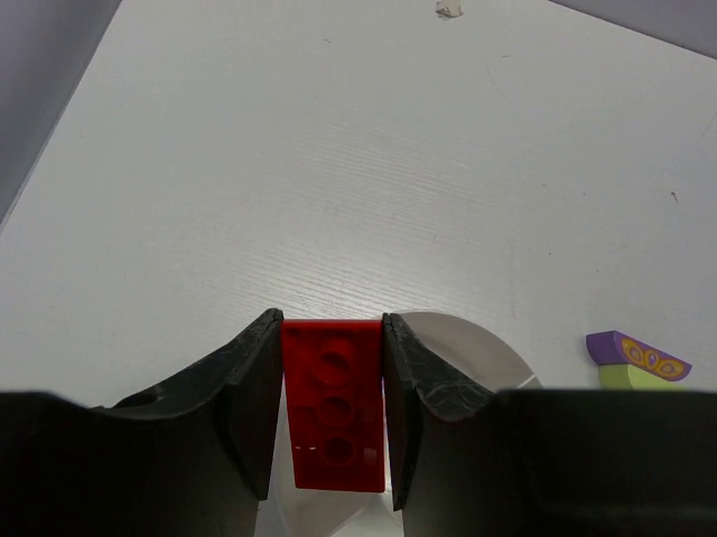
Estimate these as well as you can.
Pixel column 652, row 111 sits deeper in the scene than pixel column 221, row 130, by 0.064 m.
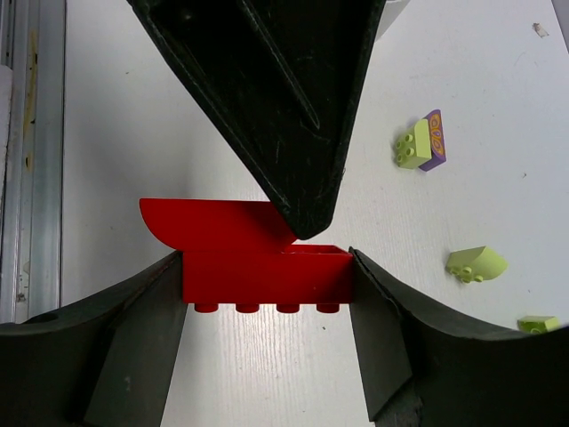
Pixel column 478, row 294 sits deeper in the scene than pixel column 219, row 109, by 0.291 m.
